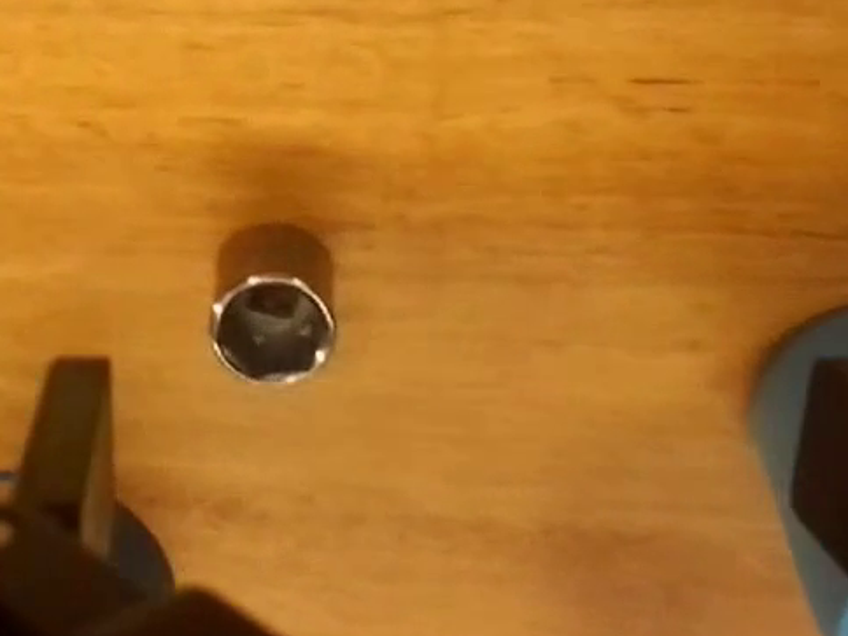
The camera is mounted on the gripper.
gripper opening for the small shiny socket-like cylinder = 2.5 cm
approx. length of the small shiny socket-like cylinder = 3.6 cm
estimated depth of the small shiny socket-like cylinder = 27.1 cm
